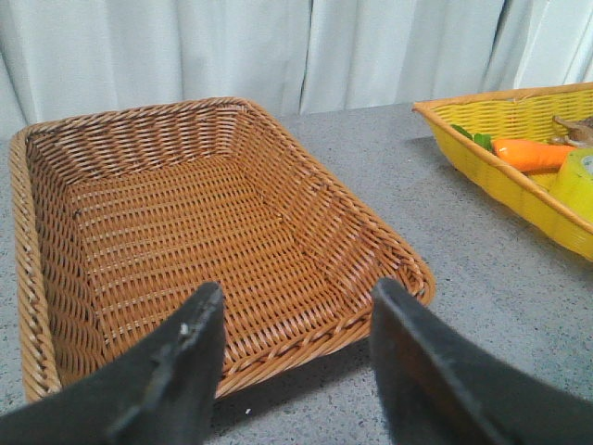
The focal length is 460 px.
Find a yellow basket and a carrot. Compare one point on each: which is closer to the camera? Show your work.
Yellow basket: pixel (513, 113), depth: about 59.4 cm
Carrot: pixel (525, 155), depth: about 51.6 cm
Depths: 51.6 < 59.4
Answer: carrot
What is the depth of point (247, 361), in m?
0.24
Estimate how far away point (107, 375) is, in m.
0.07
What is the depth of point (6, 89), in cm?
49.6
